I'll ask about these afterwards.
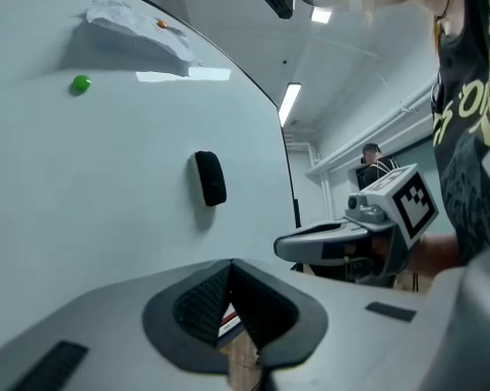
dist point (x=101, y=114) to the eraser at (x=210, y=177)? That's roughly 8 inches.
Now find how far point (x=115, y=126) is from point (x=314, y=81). Looks like 137 inches.
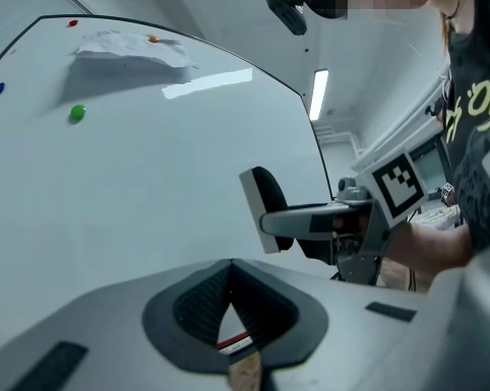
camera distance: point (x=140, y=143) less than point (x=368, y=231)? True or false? false
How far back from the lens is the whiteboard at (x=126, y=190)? The whiteboard at (x=126, y=190) sits about 8 inches away.
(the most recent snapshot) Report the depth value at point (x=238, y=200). Roughly 13 inches from the viewpoint.
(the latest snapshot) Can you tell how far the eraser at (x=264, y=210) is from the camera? The camera is 7 inches from the eraser at (x=264, y=210).
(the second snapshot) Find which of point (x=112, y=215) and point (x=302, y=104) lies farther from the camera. Point (x=302, y=104) is further.
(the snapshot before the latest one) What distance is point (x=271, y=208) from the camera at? It's 21 inches away.
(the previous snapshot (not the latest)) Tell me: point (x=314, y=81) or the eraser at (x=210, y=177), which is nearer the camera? The eraser at (x=210, y=177) is in front.
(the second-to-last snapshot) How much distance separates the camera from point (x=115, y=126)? Somewhere near 7 inches.
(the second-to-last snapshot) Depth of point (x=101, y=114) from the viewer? Depth: 6 inches.
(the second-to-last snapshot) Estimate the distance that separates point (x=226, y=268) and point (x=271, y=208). It comes to 17 inches.
